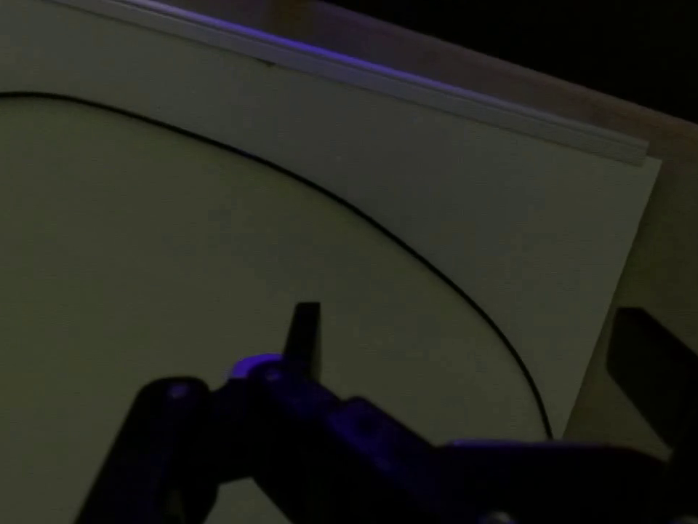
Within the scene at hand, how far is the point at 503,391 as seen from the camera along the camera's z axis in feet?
1.368

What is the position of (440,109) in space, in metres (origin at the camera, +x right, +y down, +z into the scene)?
(0.066, -0.109, 0.381)

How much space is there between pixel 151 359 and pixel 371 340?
6.78 inches

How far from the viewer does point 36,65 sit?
38.7 centimetres

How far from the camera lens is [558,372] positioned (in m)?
0.413

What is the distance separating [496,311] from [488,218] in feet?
0.236

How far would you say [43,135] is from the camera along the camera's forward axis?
15.51 inches

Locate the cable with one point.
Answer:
[364, 216]

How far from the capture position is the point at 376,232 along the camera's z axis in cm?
40.0

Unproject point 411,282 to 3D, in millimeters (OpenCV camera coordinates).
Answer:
(48, 16, 405)

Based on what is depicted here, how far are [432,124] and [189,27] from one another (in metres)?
0.184

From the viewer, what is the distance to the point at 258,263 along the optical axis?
0.407 metres

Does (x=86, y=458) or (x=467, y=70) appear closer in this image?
(x=467, y=70)

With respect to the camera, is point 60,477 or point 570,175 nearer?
point 570,175

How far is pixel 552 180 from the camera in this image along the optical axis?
0.389 meters

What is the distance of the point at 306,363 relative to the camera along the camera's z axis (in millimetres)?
125

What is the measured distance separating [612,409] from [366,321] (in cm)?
21.1
